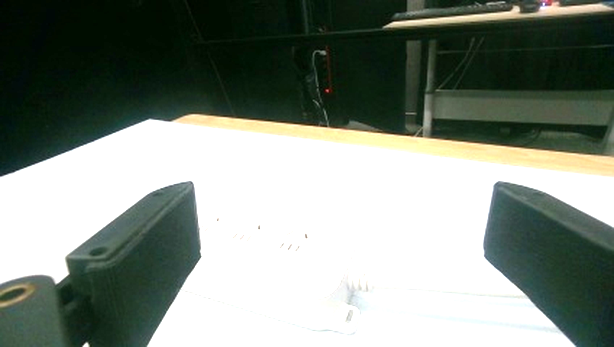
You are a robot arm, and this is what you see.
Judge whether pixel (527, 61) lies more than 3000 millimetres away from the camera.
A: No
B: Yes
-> A
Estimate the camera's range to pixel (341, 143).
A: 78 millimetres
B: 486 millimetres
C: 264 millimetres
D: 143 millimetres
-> B
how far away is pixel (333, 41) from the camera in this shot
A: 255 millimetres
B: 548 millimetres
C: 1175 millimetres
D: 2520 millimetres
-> C
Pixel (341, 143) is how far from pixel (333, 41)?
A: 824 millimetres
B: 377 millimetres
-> A
